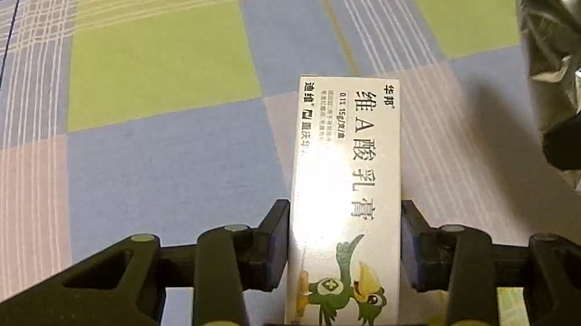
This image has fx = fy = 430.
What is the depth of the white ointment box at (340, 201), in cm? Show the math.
True span ≈ 4.1 cm
Opposite edges: (290, 199), (400, 204)
Apparent span = √((400 - 290)² + (204 - 199)²) = 110 px
Depth = focal length · true span / apparent span = 430 · 4.1 / 110 = 16.0 cm
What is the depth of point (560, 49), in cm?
17.5
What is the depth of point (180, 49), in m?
0.305
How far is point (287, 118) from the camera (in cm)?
28.8
